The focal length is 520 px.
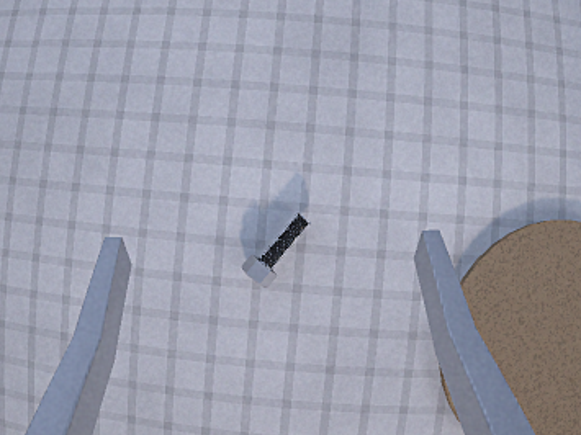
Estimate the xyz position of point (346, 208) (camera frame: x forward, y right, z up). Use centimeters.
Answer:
(16.9, 1.8, 0.3)

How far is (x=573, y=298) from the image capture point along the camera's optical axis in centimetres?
16.4

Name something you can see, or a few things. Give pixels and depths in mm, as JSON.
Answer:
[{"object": "bolt", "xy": [274, 254], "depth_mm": 163}, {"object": "coaster", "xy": [562, 326], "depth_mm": 163}]

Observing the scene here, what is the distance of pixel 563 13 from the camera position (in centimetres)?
17.2

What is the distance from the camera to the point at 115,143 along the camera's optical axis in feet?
0.559

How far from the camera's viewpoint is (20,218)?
170mm

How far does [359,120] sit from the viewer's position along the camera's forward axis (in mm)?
170

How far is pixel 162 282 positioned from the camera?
16.9 centimetres

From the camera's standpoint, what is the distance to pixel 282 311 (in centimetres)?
16.8

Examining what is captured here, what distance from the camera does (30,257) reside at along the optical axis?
16.9 cm
